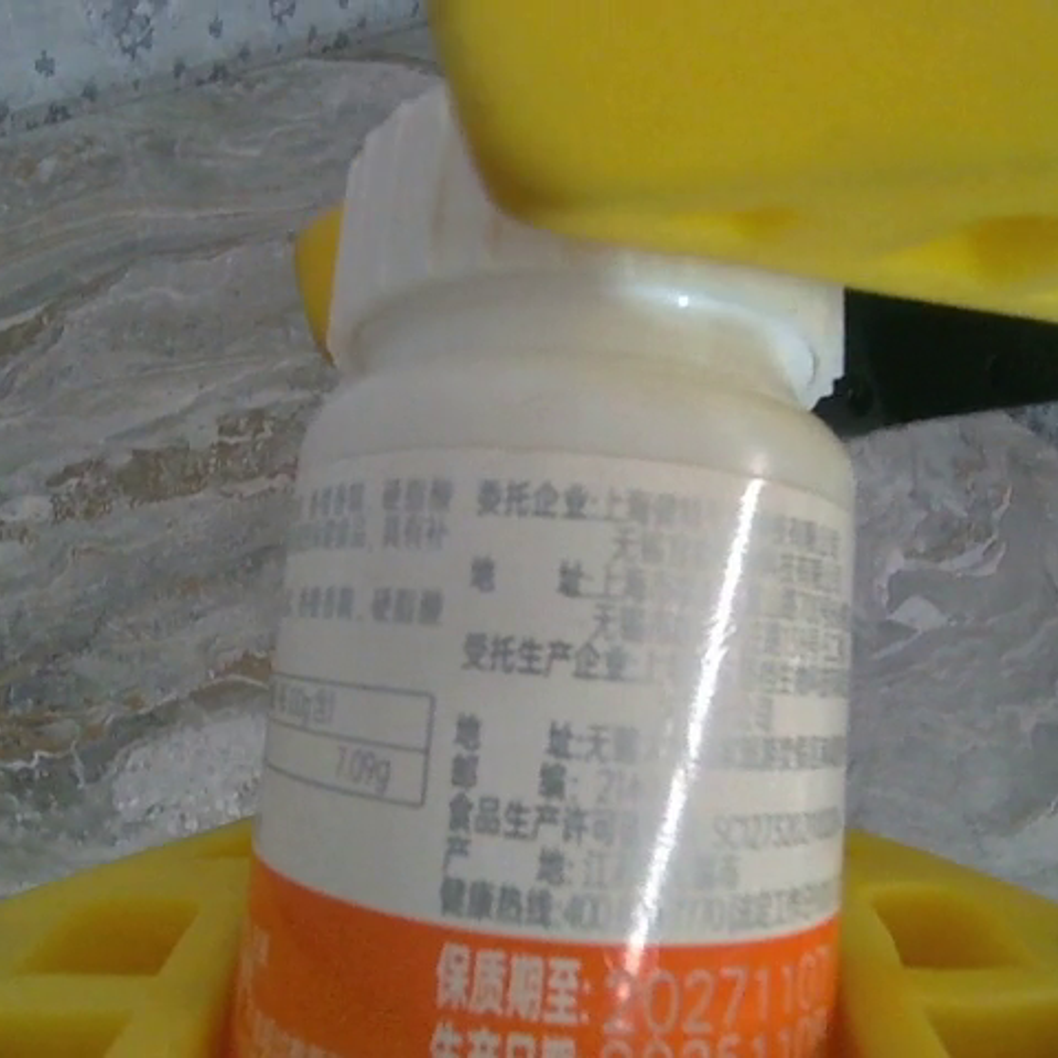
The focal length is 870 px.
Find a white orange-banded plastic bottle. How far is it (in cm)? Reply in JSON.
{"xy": [549, 838], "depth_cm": 5.2}
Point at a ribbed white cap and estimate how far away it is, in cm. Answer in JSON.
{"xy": [422, 225], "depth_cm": 6.2}
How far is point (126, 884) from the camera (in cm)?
7.0
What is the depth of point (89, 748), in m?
0.27
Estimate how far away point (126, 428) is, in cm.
35.0
